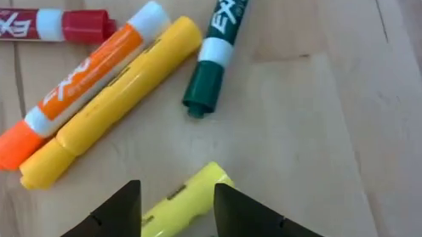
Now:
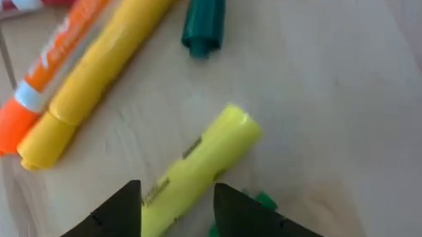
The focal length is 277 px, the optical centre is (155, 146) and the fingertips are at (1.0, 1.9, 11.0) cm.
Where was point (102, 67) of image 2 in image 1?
[111, 109]
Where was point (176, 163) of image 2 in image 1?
[161, 202]
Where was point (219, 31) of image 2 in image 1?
[214, 100]
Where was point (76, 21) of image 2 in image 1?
[95, 64]
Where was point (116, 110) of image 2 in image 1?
[115, 147]
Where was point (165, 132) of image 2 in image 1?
[154, 173]
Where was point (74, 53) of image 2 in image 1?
[88, 91]
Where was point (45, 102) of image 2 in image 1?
[53, 129]
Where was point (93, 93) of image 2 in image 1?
[98, 130]
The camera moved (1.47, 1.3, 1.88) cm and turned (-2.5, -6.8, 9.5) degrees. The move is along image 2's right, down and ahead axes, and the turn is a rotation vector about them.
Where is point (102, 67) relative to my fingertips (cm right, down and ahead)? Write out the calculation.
Match in image 1: (111, 109)
Lens distortion: small
With the camera's turn undone = (111, 109) rotated by (2.5, 6.8, -9.5) degrees = (137, 102)
Shift in x = 137 − 102 = 35 px
Pixels from centre = 137 − 155 = -18 px
Depth = (focal length × move right − pixels from centre × move ahead) ÷ shift = (277 × 1.47 − (-18) × 1.88) ÷ 35 = (407.19 − (-33.84)) ÷ 35 = 441.03 ÷ 35 = 12.6 cm
Right of the camera = (x − centre x) × depth ÷ focal length = (102 − 155) × 12.6 ÷ 277 = -2.4 cm
Down from the camera = (y − centre y) × depth ÷ focal length = (67 − 146) × 12.6 ÷ 277 = -3.6 cm
Offset = (right, down, depth) − fingertips = (-2.4, -3.6, 12.6) − (1.0, 1.9, 11.0) = (-3.4, -5.5, 1.6) cm
Would the fingertips close on that exact spot? no
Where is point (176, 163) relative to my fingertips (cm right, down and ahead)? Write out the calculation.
Match in image 1: (161, 202)
Lens distortion: small
With the camera's turn undone = (161, 202) rotated by (2.5, 6.8, -9.5) degrees = (202, 186)
Shift in x = 202 − 176 = 26 px
Pixels from centre = 202 − 155 = 47 px
Depth = (focal length × move right − pixels from centre × move ahead) ÷ shift = (277 × 1.47 − 47 × 1.88) ÷ 26 = (407.19 − 88.36) ÷ 26 = 318.83 ÷ 26 = 12.3 cm
Right of the camera = (x − centre x) × depth ÷ focal length = (176 − 155) × 12.3 ÷ 277 = 0.9 cm
Down from the camera = (y − centre y) × depth ÷ focal length = (163 − 146) × 12.3 ÷ 277 = 0.8 cm
Offset = (right, down, depth) − fingertips = (0.9, 0.8, 12.3) − (1.0, 1.9, 11.0) = (-0.1, -1.1, 1.3) cm
Would the fingertips close on that exact spot? no
